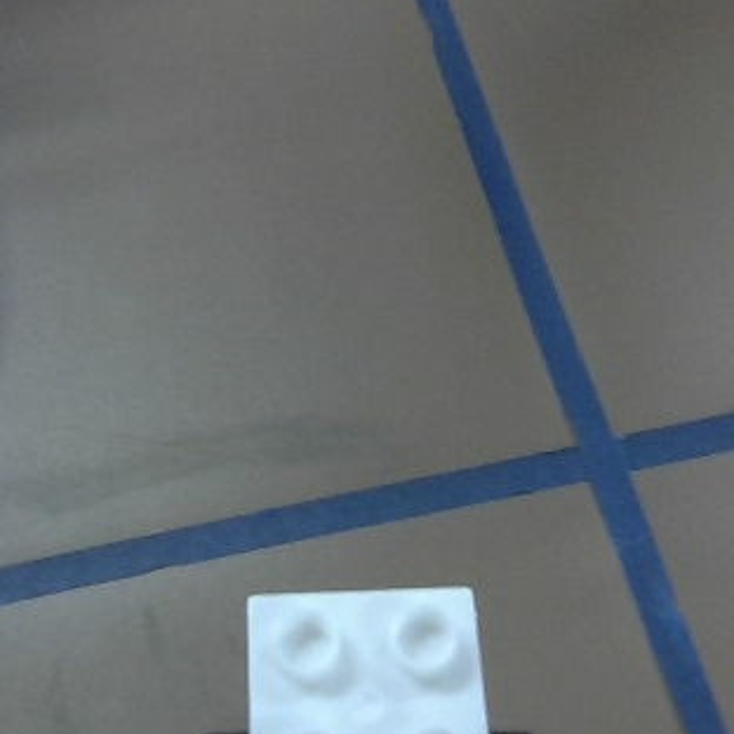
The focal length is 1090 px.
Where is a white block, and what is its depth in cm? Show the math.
Position in the image: (368, 697)
Edges: (249, 717), (485, 709)
Size in the image = √((485 - 249)² + (717 - 709)²) = 236 px
Physical size ≈ 3.1 cm
Distance = focal length × physical size / size in the image = 1090 × 3.1 / 236 = 14.3 cm
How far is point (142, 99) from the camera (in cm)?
34.4
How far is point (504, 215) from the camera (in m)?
0.310
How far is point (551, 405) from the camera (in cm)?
28.1
